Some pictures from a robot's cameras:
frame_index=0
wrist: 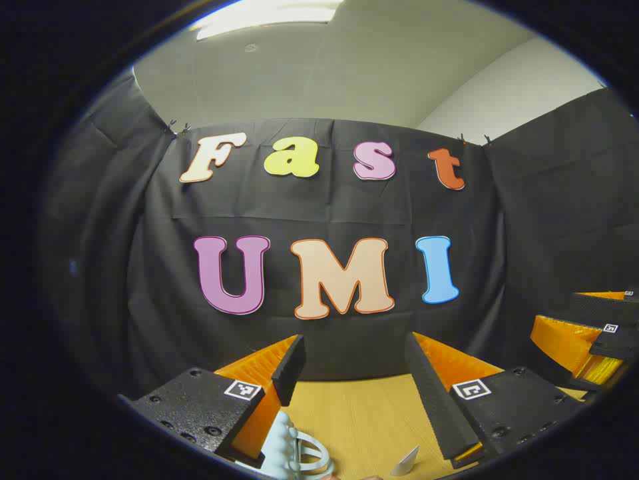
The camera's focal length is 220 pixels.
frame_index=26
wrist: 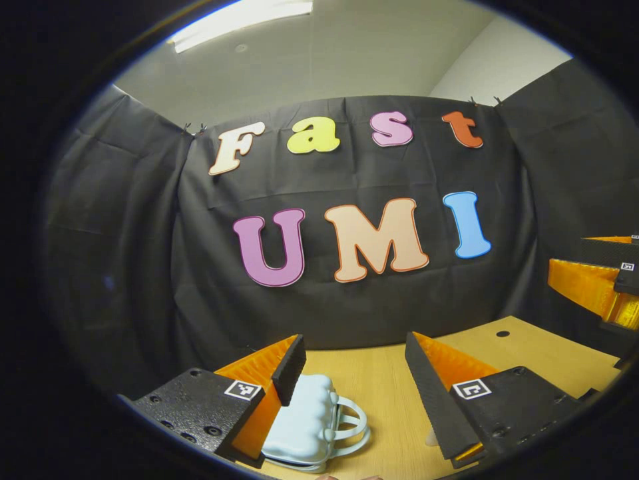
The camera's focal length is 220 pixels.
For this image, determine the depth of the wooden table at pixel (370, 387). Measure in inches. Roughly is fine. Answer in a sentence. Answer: Looking through the camera, the wooden table at pixel (370, 387) is about 19 inches away.
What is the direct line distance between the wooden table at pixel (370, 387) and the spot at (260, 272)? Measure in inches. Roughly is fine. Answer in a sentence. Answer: The estimated distance from the spot at (260, 272) to the wooden table at pixel (370, 387) is 23 inches.
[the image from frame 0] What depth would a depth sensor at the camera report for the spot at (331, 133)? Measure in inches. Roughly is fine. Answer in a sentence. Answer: The range from the camera to the spot at (331, 133) is 34 inches.
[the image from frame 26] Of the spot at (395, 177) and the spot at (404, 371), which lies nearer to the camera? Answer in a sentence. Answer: For the spot at (395, 177) versus the spot at (404, 371), closer to the camera is the spot at (404, 371).
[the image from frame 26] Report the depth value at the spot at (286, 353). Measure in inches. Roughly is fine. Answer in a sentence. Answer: From the lens, the spot at (286, 353) is about 5 inches away.
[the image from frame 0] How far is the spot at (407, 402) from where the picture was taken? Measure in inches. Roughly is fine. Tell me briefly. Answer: The scene depth at the spot at (407, 402) is 18 inches.
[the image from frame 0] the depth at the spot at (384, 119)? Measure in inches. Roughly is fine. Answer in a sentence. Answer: The spot at (384, 119) has a depth from the camera of 88 inches.
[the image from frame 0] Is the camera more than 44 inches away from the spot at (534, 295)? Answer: no
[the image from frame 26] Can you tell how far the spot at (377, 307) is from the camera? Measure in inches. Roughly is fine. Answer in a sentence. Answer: The spot at (377, 307) has a depth from the camera of 27 inches.
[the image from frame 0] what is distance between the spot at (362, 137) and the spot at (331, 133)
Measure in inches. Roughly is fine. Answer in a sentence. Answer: A straight line from the spot at (362, 137) to the spot at (331, 133) would be 6 inches long.
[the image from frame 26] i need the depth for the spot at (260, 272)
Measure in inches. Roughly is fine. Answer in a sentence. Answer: The spot at (260, 272) has a depth from the camera of 30 inches.
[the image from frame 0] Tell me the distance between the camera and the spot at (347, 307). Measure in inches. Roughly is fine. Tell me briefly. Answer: The spot at (347, 307) sits 25 inches from the camera.
